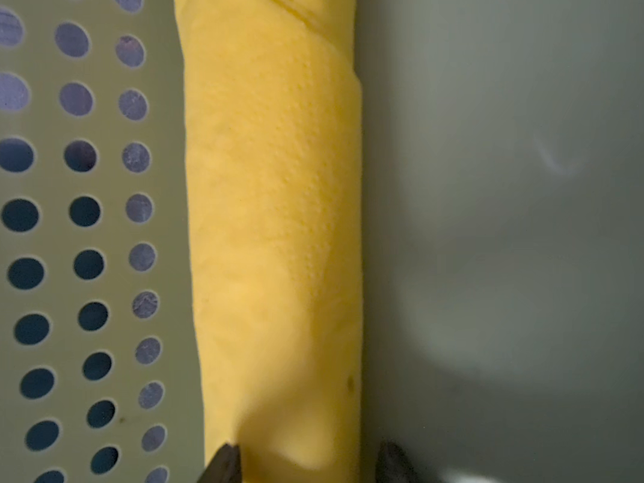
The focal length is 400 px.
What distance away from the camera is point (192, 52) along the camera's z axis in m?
0.09

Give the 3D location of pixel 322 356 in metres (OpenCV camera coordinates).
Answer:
(0.000, 0.021, 0.079)

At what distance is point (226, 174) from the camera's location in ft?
0.28

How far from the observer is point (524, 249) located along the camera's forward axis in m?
0.07

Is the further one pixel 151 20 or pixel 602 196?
pixel 151 20

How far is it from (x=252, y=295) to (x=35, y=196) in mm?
72

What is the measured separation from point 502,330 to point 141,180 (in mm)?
109

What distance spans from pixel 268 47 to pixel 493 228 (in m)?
0.05

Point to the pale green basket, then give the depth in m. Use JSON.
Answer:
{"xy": [6, 202], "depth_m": 0.103}

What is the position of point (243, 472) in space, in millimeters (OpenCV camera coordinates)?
(-18, 48, 90)

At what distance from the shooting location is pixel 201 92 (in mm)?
89

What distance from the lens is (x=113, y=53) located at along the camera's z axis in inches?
4.56

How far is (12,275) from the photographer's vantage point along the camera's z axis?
10.8 cm

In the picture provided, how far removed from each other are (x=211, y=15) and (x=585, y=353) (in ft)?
0.30

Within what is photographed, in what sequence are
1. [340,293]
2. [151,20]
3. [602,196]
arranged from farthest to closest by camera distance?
1. [151,20]
2. [340,293]
3. [602,196]

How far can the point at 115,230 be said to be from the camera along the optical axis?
0.402 ft

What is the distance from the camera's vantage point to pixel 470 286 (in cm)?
7.5

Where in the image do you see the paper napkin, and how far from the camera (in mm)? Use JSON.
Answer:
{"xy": [274, 202], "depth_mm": 80}

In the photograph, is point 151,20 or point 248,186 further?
point 151,20
